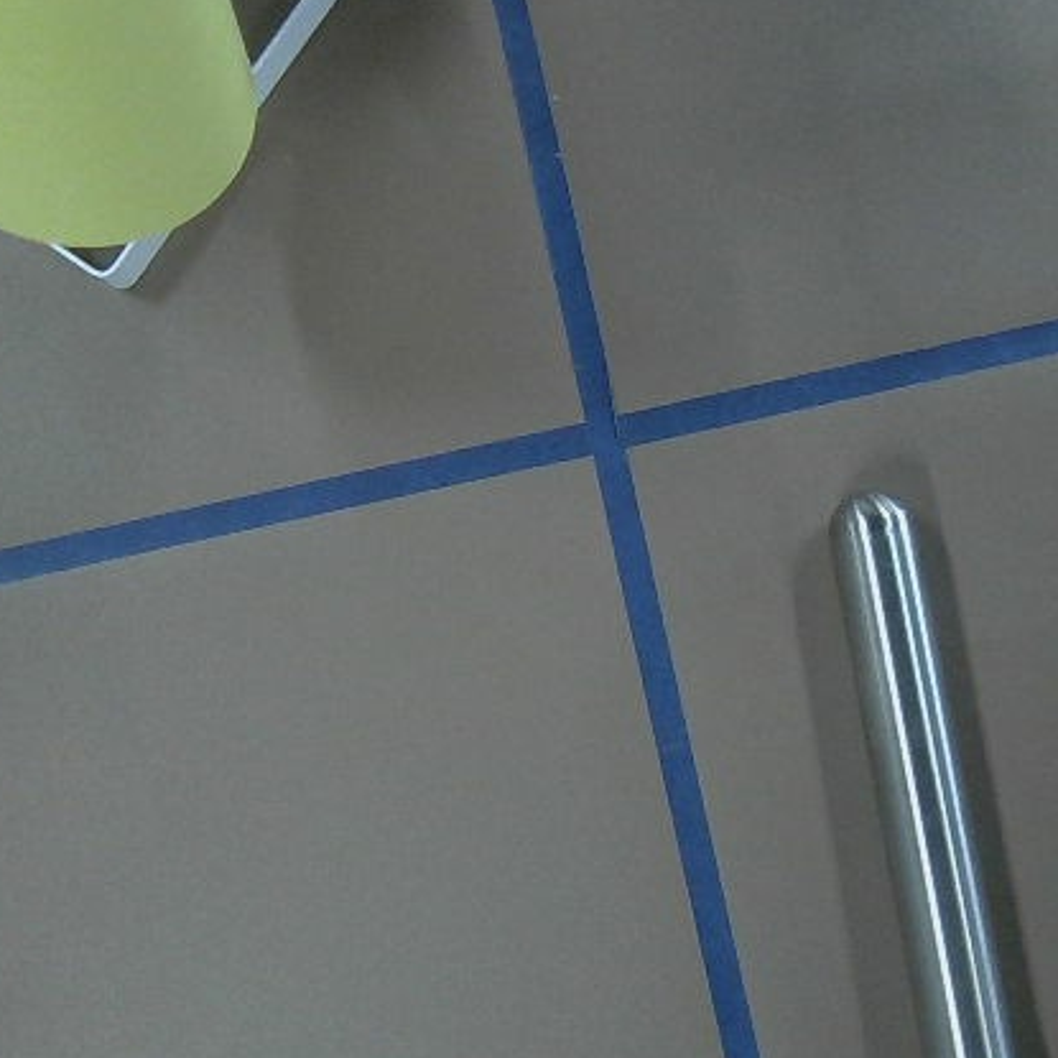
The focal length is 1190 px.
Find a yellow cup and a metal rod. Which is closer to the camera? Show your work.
Yellow cup: at (67, 77), depth ≈ 22.3 cm
Metal rod: at (939, 906), depth ≈ 32.9 cm
Compare the depths: 22.3 < 32.9
Answer: yellow cup
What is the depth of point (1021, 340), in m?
0.349
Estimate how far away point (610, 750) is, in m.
0.346
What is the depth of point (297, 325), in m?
0.348
